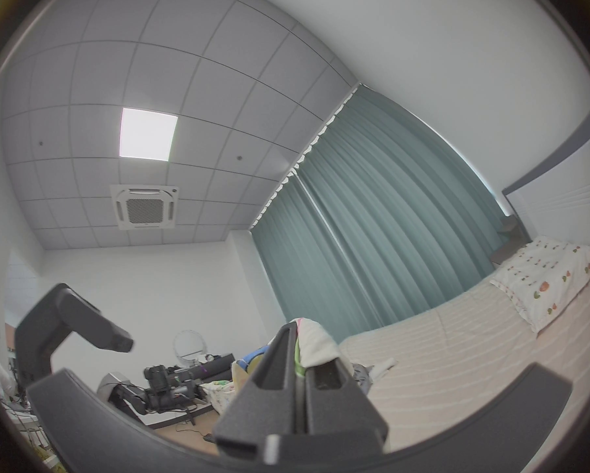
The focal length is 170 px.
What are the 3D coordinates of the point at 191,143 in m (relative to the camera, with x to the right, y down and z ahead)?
(-1.175, -1.054, 1.599)

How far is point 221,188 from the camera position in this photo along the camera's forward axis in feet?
7.816

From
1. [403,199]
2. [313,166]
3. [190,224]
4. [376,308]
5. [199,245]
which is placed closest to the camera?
[403,199]

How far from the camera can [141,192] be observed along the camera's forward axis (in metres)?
1.689

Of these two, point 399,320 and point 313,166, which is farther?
point 313,166

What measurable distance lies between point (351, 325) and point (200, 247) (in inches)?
120.13

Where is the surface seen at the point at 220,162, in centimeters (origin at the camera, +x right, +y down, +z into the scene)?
(-98.0, -97.0, 199.8)

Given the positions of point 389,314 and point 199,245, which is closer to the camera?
point 389,314

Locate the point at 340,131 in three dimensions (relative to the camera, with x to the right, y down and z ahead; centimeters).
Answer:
(60.6, -139.6, 201.2)

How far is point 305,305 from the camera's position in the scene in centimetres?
255.8

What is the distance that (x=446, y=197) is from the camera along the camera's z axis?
48.47 inches

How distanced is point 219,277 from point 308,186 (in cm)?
230.9

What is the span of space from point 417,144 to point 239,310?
139.94 inches

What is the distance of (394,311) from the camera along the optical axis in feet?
5.258

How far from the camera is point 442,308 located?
975 mm

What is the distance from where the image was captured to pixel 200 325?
7.679 ft

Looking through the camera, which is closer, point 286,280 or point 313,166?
point 313,166

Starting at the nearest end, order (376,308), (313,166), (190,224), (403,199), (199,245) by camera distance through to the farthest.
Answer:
(403,199), (376,308), (313,166), (190,224), (199,245)

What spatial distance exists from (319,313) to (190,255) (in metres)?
2.567

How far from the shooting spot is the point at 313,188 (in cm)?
236.5

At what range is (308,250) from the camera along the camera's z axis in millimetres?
2479

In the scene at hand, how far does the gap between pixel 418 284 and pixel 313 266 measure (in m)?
1.381

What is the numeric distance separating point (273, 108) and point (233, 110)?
1.534ft
